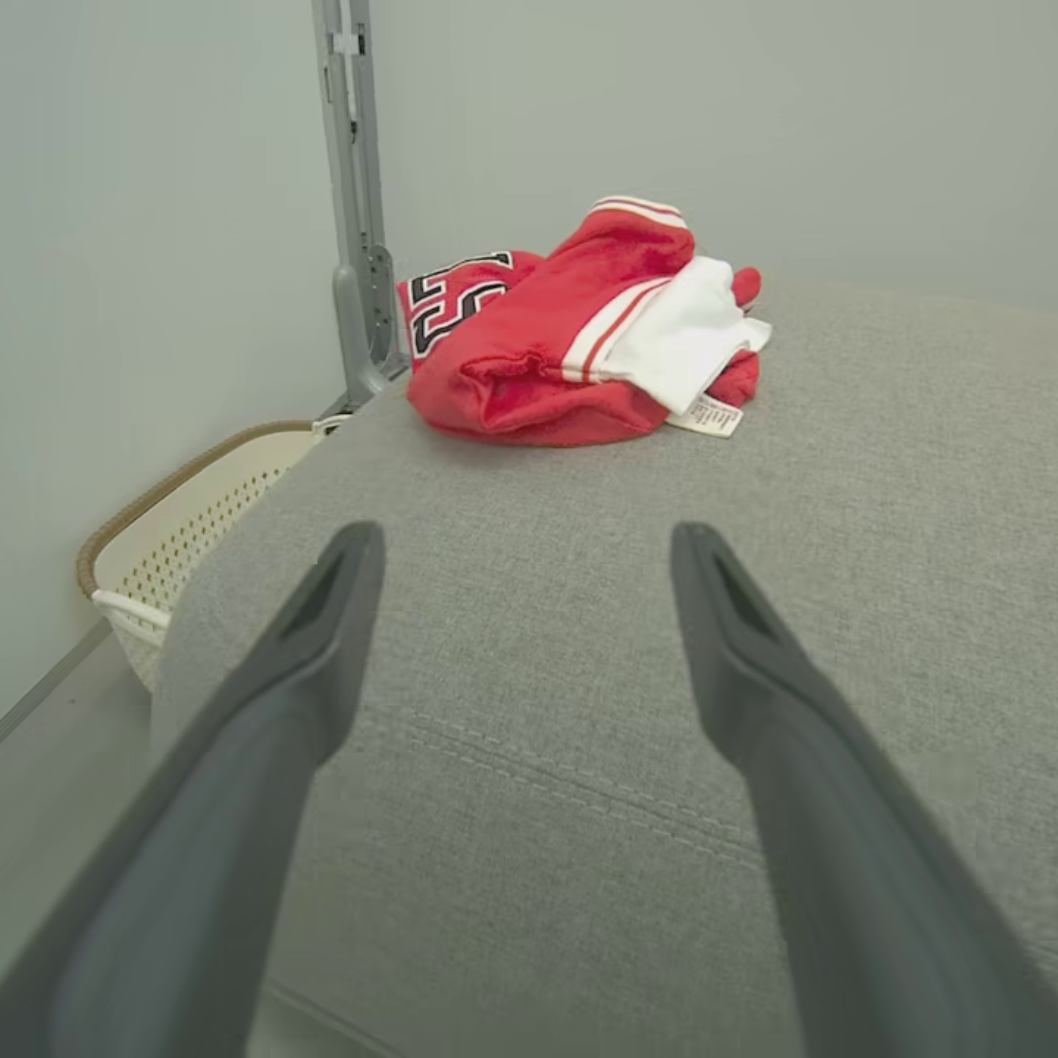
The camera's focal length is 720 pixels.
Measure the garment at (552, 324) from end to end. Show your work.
Physical size ≈ 19.6 cm
Edges: (412, 335), (748, 310)
Apparent size = √((748 - 412)² + (335 - 310)²) = 337 px
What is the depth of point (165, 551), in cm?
64.9
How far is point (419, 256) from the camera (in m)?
1.007
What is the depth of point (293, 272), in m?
0.810
